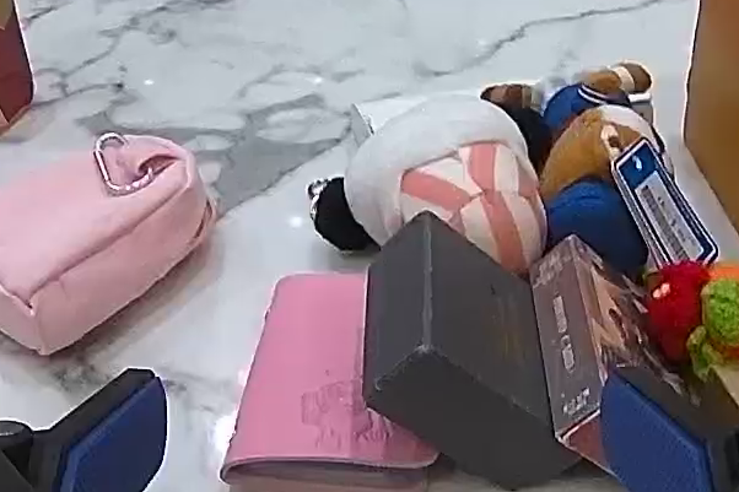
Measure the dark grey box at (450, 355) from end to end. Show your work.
Actual size ~ 8.8 cm
Edges: (415, 219), (482, 478)
Apparent size = sqrt((482 - 415)**2 + (478 - 219)**2) = 268 px
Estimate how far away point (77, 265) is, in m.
0.339
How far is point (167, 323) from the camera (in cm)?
36.6
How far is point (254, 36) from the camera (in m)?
0.610
